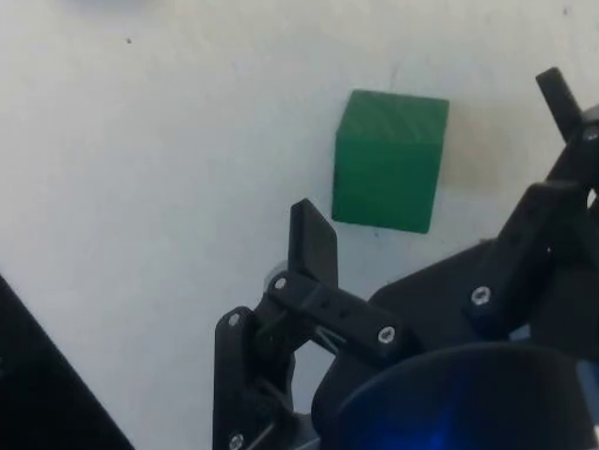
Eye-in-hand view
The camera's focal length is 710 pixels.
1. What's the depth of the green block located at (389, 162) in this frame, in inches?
approximately 12.9 inches
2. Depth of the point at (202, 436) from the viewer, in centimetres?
approximately 54.7 centimetres
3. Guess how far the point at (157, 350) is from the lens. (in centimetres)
approximately 50.3 centimetres
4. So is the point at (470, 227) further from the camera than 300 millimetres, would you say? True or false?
true
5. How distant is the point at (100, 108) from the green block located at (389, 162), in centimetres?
approximately 17.3 centimetres
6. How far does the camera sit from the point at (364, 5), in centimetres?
approximately 34.0 centimetres
